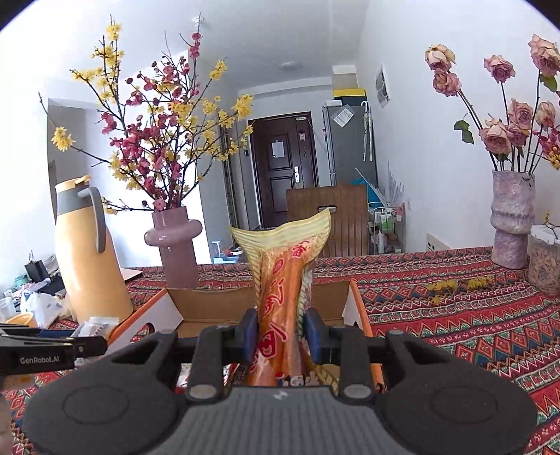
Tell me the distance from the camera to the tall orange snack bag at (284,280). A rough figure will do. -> 13 cm
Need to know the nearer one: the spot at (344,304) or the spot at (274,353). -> The spot at (274,353)
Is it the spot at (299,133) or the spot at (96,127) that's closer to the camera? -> The spot at (96,127)
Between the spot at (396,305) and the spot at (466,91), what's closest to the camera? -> The spot at (396,305)
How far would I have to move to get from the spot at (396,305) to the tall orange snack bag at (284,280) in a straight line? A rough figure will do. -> 37 cm
